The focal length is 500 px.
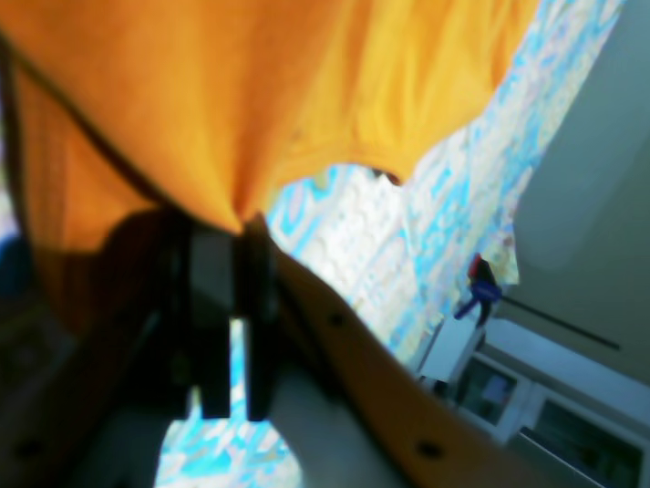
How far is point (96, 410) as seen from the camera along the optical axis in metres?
0.059

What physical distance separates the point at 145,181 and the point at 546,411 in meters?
4.194

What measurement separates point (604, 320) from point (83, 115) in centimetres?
88.4

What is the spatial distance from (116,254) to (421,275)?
15.68 inches

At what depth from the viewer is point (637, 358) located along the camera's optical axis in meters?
0.826

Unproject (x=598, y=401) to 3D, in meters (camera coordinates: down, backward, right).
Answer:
(1.111, -3.842, 1.855)

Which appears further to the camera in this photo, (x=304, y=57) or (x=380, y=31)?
(x=380, y=31)

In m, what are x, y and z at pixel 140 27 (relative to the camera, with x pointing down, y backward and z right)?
(-0.035, -0.078, -0.030)

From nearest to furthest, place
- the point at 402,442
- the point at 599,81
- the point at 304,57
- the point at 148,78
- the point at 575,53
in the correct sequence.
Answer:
the point at 402,442 → the point at 148,78 → the point at 304,57 → the point at 575,53 → the point at 599,81

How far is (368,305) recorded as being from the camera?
1.145ft

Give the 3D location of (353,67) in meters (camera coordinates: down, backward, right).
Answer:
(-0.049, -0.147, 0.007)

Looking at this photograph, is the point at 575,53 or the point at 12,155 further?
the point at 575,53

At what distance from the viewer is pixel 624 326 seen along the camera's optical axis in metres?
0.821

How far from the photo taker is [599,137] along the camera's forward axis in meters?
0.772

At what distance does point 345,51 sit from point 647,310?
0.812 m

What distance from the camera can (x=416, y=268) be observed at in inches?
17.17

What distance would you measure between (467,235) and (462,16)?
428 millimetres

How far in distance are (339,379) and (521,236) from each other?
2.710 ft

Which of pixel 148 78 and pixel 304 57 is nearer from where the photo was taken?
pixel 148 78

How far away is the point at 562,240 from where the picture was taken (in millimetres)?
824

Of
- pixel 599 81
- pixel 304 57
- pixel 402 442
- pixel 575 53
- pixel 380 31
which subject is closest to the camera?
pixel 402 442

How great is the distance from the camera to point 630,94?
748 mm

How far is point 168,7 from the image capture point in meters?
0.082
